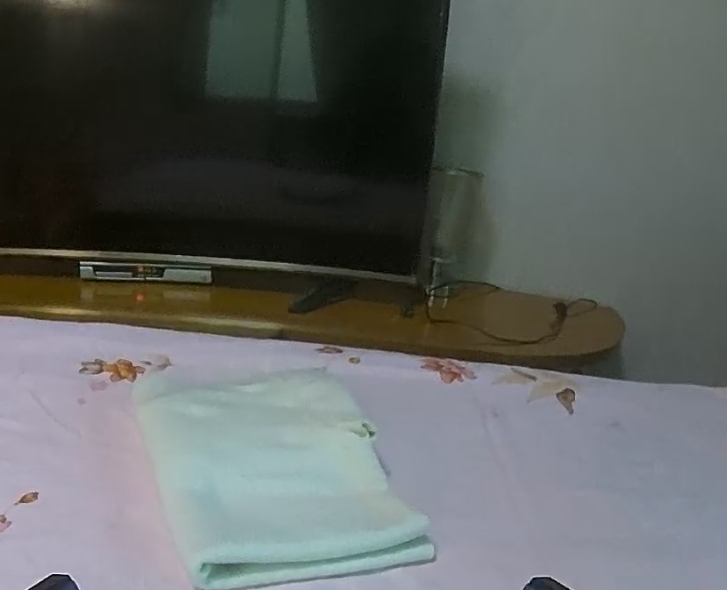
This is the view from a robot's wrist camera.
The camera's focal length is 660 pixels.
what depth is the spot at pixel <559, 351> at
123.7 centimeters
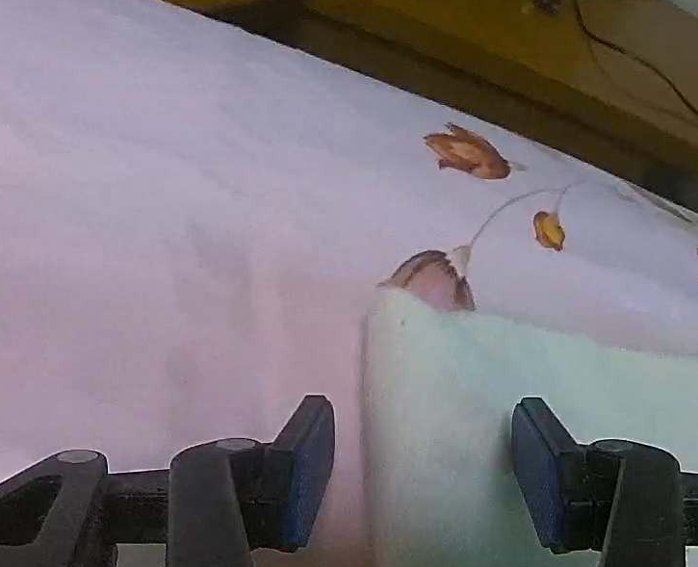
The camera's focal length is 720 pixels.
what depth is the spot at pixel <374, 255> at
21.5 centimeters
